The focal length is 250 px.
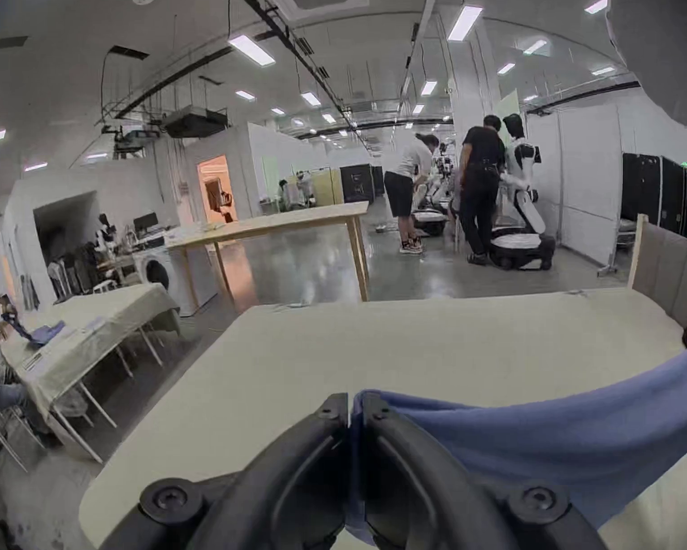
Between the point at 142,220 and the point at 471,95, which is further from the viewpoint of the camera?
the point at 142,220

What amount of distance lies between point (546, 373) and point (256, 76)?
26.596 ft

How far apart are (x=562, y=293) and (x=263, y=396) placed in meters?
1.239

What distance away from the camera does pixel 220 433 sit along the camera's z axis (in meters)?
0.511

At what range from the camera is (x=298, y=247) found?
436.5cm

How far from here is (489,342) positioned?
0.688 metres

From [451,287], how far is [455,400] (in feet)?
5.480

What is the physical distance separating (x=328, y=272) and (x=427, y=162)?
67.32 inches

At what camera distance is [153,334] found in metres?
1.818

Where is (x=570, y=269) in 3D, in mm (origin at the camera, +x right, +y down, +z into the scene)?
(2359, -83, 1955)

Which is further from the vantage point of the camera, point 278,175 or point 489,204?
point 278,175

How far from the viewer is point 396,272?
8.429 feet

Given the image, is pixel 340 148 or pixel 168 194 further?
pixel 340 148

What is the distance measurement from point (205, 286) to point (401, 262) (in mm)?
2141

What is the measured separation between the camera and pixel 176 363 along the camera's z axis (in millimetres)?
1537

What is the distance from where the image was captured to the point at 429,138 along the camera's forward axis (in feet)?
8.907

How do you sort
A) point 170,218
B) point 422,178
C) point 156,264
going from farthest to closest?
point 170,218, point 422,178, point 156,264

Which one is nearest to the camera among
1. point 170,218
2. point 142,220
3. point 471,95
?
point 471,95

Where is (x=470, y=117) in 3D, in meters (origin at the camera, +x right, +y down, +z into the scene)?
(2.723, -3.474, 4.419)

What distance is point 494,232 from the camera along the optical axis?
2318 millimetres

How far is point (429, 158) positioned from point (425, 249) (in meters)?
1.150

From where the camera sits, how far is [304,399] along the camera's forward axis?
0.609 metres

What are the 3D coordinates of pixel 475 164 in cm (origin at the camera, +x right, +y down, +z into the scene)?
(118.9, -102.4, 198.7)
